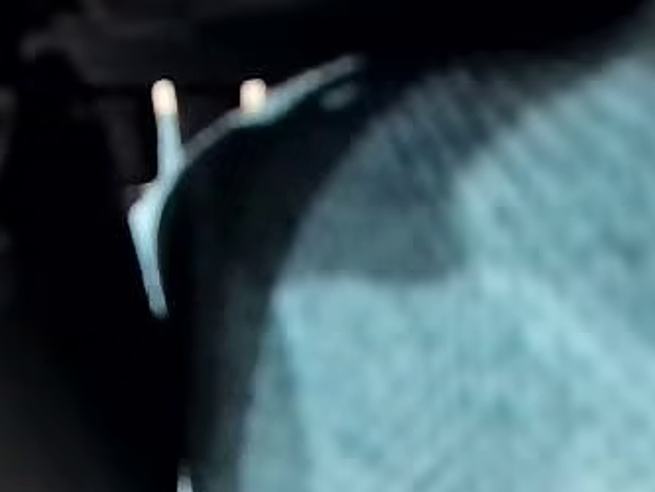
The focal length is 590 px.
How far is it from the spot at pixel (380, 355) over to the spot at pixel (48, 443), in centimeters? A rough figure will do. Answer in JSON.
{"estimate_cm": 4}
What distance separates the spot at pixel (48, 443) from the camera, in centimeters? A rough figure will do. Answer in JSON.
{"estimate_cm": 7}
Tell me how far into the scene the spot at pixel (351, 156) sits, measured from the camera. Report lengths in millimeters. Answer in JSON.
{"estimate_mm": 68}
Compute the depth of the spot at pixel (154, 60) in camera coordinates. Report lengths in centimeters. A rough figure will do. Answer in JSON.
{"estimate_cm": 6}
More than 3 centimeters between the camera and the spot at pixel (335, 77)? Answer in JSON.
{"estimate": true}
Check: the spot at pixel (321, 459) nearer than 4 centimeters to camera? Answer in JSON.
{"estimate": false}
